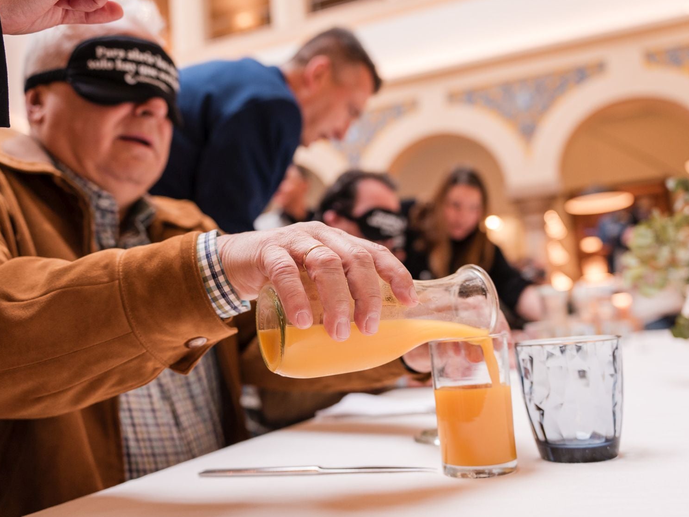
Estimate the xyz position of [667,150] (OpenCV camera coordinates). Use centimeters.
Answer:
(414, -138, 911)

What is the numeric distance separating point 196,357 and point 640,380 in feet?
3.42

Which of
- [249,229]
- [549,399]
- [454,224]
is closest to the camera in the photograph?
[549,399]

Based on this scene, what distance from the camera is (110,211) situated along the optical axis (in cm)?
134

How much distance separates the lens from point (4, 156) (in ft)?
3.68

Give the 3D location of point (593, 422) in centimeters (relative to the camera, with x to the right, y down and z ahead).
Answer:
(27, 18, 76)

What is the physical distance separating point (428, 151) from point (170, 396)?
29.3ft

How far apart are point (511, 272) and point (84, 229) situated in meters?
2.25

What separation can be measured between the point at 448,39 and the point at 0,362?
703 cm

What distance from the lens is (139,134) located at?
51.0 inches

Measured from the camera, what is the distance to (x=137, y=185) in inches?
52.2

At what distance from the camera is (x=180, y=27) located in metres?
8.64

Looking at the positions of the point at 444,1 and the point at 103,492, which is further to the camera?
the point at 444,1

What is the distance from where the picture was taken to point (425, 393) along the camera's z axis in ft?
5.10

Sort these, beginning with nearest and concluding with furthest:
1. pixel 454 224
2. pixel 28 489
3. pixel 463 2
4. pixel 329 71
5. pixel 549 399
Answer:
1. pixel 549 399
2. pixel 28 489
3. pixel 329 71
4. pixel 454 224
5. pixel 463 2

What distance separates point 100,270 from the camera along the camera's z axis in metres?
0.72

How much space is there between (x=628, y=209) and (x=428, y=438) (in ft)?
28.6

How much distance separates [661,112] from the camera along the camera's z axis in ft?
28.9

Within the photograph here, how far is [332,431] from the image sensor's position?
114 centimetres

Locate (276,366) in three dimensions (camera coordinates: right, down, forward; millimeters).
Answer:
(-68, 108, 706)

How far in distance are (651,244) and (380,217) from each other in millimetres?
906

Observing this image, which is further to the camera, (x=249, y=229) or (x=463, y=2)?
(x=463, y=2)
